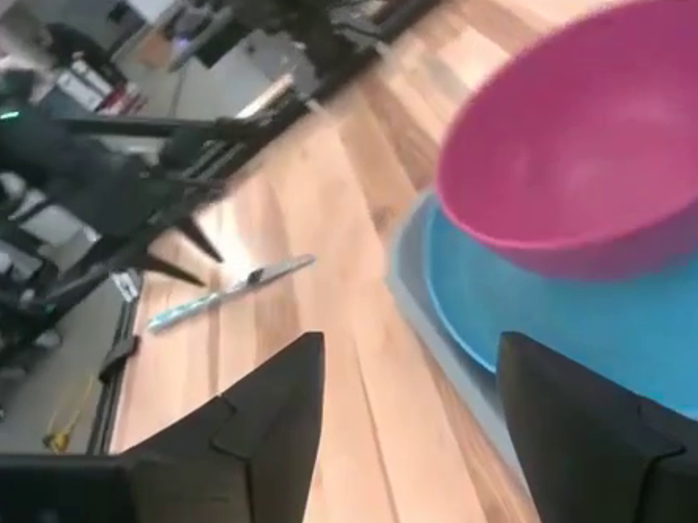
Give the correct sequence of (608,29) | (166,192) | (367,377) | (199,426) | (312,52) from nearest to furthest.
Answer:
1. (199,426)
2. (608,29)
3. (367,377)
4. (166,192)
5. (312,52)

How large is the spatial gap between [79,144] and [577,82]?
0.35 metres

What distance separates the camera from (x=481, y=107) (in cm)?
28.3

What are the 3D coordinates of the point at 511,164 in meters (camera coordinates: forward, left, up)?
(0.285, -0.092, 0.055)

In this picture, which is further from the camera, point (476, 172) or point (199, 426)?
point (476, 172)

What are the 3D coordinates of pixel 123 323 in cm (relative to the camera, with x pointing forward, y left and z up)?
(61.6, 27.0, -7.5)

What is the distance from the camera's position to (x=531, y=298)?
0.28 meters

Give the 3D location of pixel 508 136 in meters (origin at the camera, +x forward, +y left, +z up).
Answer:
(0.286, -0.090, 0.071)

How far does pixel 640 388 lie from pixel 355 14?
0.58 m

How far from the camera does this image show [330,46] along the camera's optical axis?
0.62m

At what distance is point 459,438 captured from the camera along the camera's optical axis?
0.868 feet

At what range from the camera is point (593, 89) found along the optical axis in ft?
0.90

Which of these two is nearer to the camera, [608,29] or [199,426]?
[199,426]

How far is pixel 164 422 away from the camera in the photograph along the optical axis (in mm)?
443

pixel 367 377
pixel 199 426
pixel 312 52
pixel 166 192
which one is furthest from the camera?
pixel 312 52

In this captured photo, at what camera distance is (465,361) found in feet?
0.88

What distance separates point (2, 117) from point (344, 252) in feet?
0.89

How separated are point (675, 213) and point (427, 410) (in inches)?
6.55

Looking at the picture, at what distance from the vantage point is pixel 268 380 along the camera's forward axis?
0.08m

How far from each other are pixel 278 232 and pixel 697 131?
0.37 m

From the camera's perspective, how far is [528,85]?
0.28 m

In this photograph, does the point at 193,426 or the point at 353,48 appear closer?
the point at 193,426

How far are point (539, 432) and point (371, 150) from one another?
437mm
